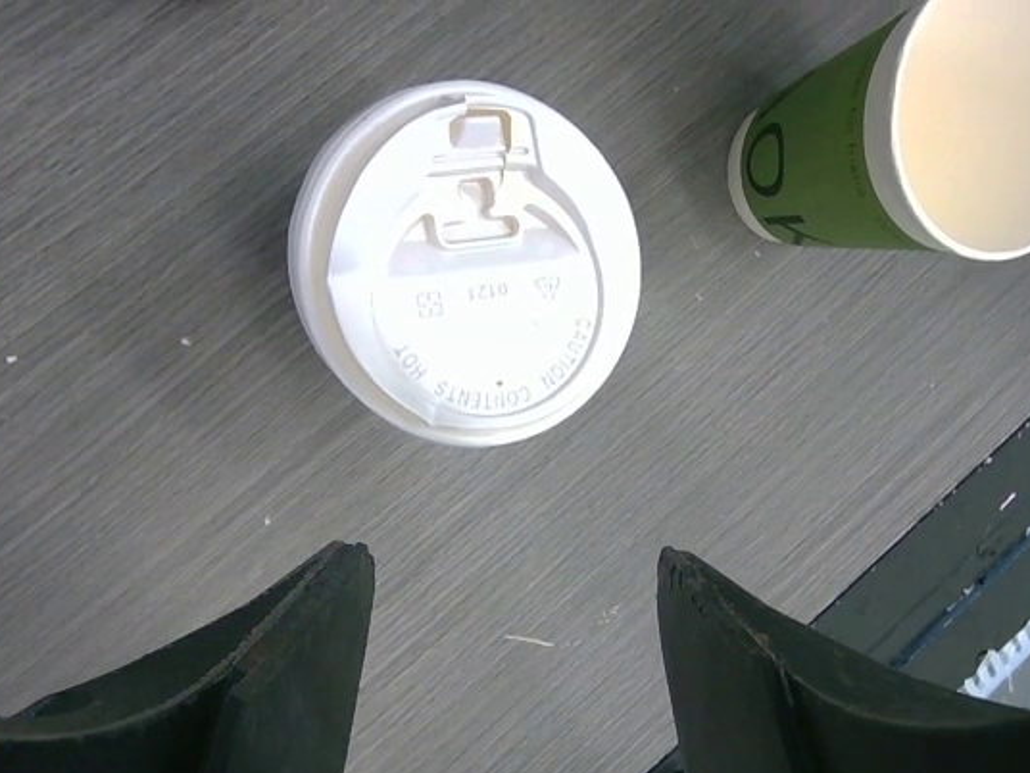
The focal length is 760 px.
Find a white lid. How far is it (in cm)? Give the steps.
Location: (464, 254)
Endpoints: (358, 117), (576, 408)
Apparent size = √((576 − 358)² + (408 − 117)²) = 364 px
Physical size ≈ 8.8 cm
Depth = focal length × physical size / apparent size = 760 × 8.8 / 364 = 18.4 cm
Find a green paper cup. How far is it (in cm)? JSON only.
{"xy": [952, 135], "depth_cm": 22.1}
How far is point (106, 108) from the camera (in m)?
0.250
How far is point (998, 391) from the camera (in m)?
0.397
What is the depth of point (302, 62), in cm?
26.5
